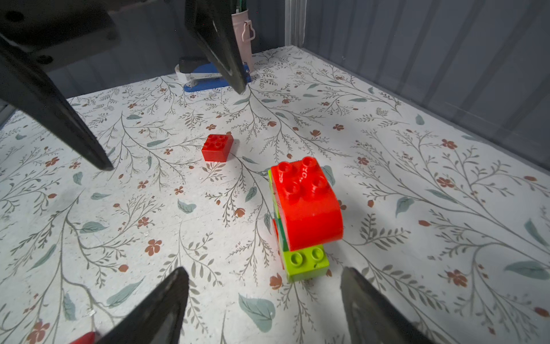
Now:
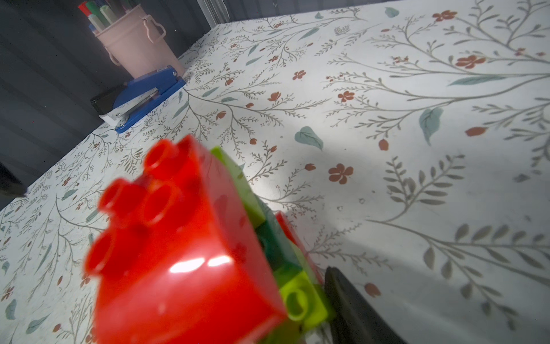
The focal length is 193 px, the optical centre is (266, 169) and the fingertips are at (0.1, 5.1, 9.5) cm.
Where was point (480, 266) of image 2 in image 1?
[387, 286]
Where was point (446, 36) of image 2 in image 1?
[442, 158]
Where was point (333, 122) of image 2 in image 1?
[346, 173]
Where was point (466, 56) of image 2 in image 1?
[445, 178]
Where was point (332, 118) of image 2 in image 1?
[348, 170]
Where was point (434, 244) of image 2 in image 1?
[371, 266]
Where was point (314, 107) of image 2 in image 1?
[339, 156]
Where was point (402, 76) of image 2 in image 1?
[402, 168]
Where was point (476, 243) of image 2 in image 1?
[391, 276]
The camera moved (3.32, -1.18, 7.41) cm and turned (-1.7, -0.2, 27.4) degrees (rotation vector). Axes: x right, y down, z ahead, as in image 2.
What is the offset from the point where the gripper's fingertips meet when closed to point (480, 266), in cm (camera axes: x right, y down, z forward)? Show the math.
Match in image 1: (387, 286)
Lens distortion: small, but non-square pixels can throw off triangulation
Estimated depth ≈ 8.9 cm
Right of the camera ≈ 9.9 cm
Down from the camera ≈ 4.2 cm
From the fingertips = (right, down, depth) - fingertips = (9.9, 4.2, 8.9) - (0.1, 5.1, 9.5) = (9.8, -0.9, -0.6) cm
Between the fingers? no
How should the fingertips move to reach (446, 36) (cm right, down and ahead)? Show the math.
Match in image 1: (442, 158)
Lens distortion: small, but non-square pixels can throw off triangulation
Estimated depth ≈ 17.5 cm
Right of the camera ≈ 16.4 cm
Down from the camera ≈ -11.2 cm
From the fingertips = (right, down, depth) - fingertips = (16.4, -11.2, 17.5) - (0.1, 5.1, 9.5) = (16.3, -16.3, 8.0) cm
Between the fingers? no
